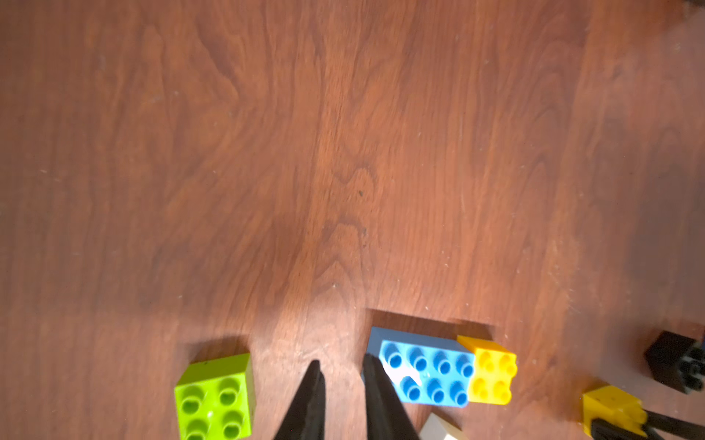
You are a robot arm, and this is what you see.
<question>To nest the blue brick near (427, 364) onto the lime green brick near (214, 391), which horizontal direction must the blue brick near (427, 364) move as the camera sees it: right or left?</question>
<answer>Left.</answer>
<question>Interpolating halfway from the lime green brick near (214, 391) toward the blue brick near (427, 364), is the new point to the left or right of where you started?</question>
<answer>Right.</answer>
